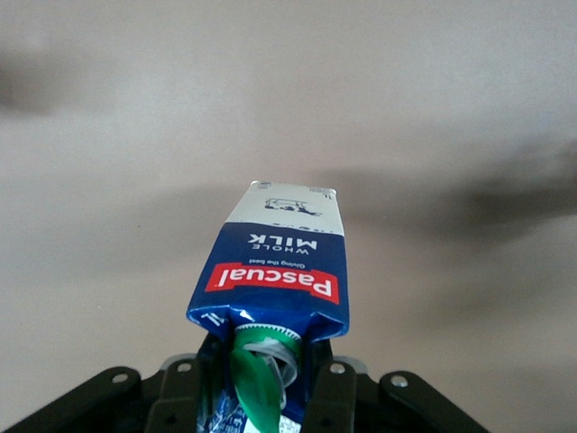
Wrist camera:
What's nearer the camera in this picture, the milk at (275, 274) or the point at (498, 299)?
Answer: milk at (275, 274)
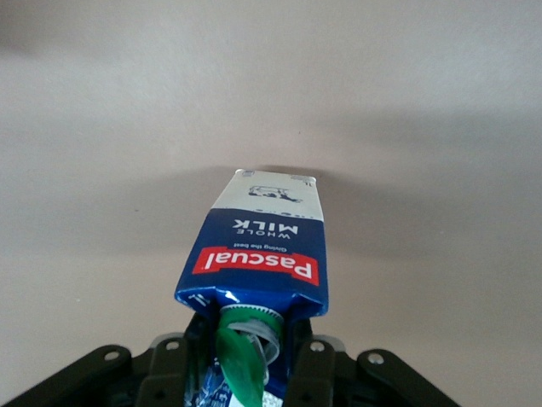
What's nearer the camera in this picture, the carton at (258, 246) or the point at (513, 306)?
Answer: carton at (258, 246)
